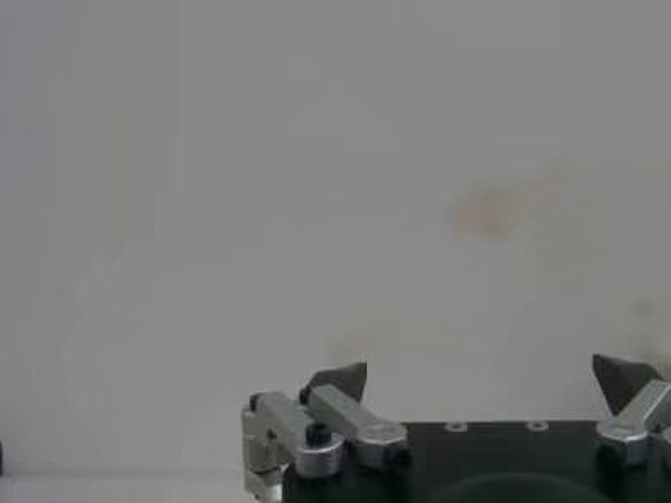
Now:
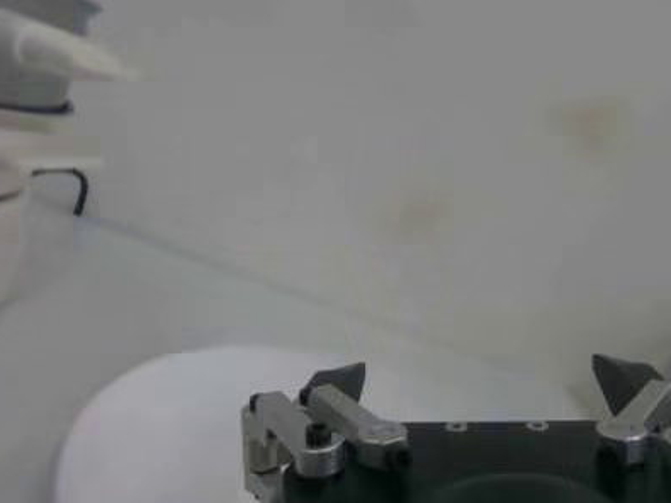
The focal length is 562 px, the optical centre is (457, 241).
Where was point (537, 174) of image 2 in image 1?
[448, 272]
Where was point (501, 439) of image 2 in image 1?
on the gripper
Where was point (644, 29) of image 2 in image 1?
[502, 104]
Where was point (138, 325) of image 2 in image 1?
out of view
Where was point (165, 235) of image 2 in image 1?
[97, 462]
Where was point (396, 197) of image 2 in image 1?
[318, 343]
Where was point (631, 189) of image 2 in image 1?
[544, 254]
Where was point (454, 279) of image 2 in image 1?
[402, 403]
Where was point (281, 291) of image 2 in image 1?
[229, 479]
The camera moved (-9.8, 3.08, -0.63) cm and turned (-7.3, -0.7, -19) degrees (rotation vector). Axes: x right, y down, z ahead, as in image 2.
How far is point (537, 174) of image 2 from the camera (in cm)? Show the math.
Match in image 1: (448, 272)
Lens distortion: small
Without the rotation = (448, 272) rotated by (7.3, 0.7, 19) degrees = (457, 198)
Disparity in x = 457 - 537 = -80 px
Pixels from centre = 457 - 457 = 0 px
Depth = (focal length × move right - pixels from centre × move ahead) / disparity = (562 × (-9.8) - 0 × (-0.63)) / (-80) = (-5507.6 - 0) / (-80) = -5507.6 / (-80) = 68.8 cm
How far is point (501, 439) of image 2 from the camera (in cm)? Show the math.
Match in image 1: it moves with the camera, so can't triangulate
Depth ≈ 15.9 cm
